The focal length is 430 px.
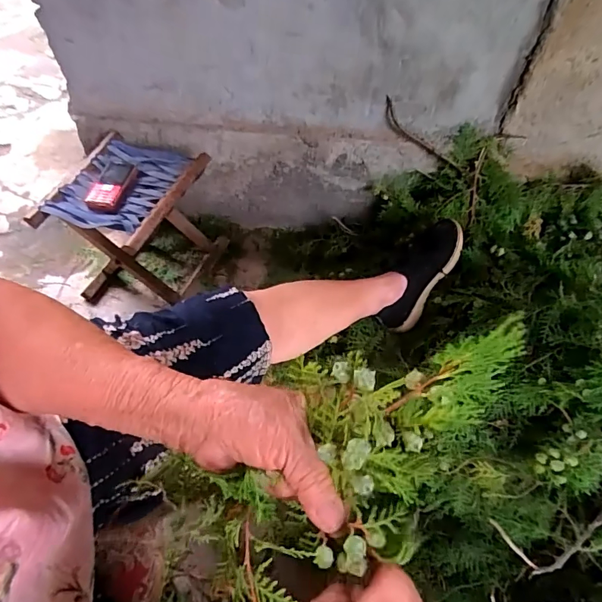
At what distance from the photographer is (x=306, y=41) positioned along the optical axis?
73.3cm

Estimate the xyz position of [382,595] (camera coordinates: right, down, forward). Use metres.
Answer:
(0.044, 0.159, 0.229)

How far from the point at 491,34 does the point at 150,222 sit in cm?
65.4

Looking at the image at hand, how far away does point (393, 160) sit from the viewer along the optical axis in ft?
2.91

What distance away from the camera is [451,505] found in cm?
61.7

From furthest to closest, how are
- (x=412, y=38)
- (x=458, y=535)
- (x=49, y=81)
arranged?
(x=49, y=81)
(x=412, y=38)
(x=458, y=535)

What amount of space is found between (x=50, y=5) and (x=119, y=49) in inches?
4.58

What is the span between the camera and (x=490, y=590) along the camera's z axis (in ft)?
1.94

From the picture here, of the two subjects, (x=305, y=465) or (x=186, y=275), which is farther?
(x=186, y=275)

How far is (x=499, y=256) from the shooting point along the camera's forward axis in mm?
785

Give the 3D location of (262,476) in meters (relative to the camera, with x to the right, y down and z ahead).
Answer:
(-0.023, 0.105, 0.253)

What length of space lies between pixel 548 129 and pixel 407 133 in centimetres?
26.5

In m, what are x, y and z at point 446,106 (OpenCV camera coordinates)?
(0.279, -0.372, 0.815)

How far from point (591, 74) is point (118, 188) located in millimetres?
850

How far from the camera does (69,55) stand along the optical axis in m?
0.78

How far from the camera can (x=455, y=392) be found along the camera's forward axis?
9.54 inches

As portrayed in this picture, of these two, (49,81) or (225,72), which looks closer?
(225,72)

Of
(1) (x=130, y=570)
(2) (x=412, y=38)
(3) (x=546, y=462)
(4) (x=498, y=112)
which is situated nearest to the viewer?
(1) (x=130, y=570)

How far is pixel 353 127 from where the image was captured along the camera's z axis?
2.796 ft

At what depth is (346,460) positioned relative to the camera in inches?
8.65

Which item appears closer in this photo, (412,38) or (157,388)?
(157,388)

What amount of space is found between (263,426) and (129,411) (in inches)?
3.58

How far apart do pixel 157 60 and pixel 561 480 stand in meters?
0.93
